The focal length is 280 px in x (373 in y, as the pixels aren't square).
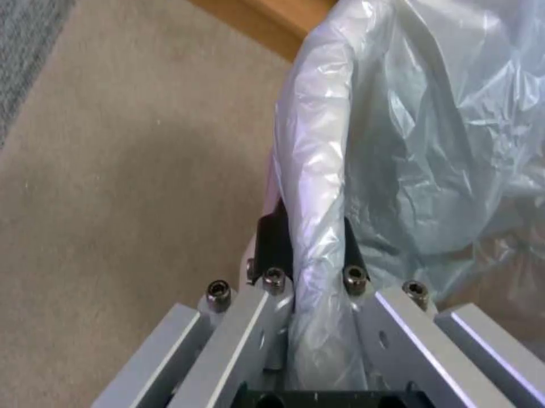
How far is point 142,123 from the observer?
0.365 meters

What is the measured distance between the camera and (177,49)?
414mm

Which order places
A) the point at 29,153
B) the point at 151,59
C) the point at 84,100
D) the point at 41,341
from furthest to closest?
the point at 151,59
the point at 84,100
the point at 29,153
the point at 41,341

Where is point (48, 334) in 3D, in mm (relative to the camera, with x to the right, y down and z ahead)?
(-217, 95, 267)

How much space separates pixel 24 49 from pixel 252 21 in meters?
0.304

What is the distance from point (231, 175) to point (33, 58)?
26.1 cm

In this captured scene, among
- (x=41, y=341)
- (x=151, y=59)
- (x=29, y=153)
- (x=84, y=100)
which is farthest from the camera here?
(x=151, y=59)

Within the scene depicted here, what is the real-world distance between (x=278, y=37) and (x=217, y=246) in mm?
284

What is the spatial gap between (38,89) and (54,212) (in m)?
0.123

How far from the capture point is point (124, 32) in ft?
1.270

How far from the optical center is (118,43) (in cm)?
38.0

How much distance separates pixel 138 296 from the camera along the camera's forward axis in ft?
1.000

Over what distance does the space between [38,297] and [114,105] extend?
0.188m

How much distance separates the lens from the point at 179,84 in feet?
1.315

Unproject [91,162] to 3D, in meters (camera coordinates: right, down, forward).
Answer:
(-0.216, -0.038, 0.328)

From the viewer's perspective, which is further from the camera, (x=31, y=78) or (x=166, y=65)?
(x=166, y=65)

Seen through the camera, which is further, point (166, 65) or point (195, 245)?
point (166, 65)

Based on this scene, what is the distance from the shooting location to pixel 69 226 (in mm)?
297

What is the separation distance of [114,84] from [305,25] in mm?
291

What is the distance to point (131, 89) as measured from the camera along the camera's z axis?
371 millimetres

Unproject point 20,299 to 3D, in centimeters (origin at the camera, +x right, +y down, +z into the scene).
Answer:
(-24.3, 6.9, 26.6)

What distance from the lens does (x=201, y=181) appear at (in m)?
0.376

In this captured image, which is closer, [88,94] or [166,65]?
[88,94]
